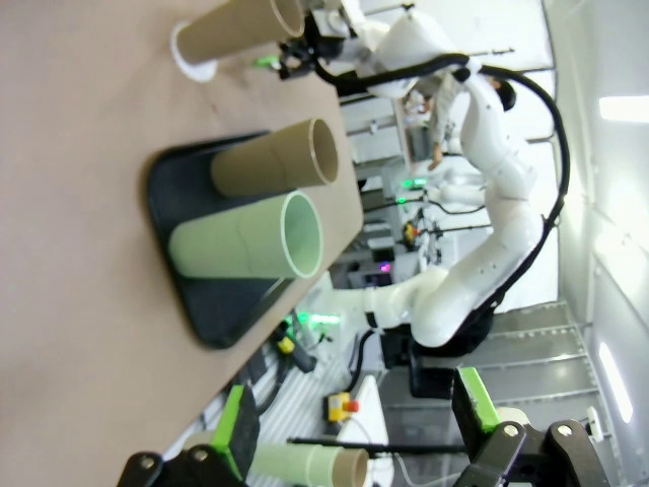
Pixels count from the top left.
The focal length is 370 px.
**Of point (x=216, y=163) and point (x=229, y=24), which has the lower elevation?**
point (x=216, y=163)

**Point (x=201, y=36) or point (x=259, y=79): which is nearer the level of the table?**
point (x=259, y=79)

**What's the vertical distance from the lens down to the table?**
roughly 32.7 centimeters

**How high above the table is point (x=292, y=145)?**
roughly 13.8 centimeters

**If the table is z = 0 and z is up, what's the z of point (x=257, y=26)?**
roughly 12.9 centimeters

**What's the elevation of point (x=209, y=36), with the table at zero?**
roughly 5.9 centimeters

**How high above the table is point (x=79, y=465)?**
roughly 0.0 centimeters

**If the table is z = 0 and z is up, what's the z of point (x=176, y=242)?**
roughly 1.6 centimeters

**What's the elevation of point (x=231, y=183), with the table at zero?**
roughly 3.5 centimeters

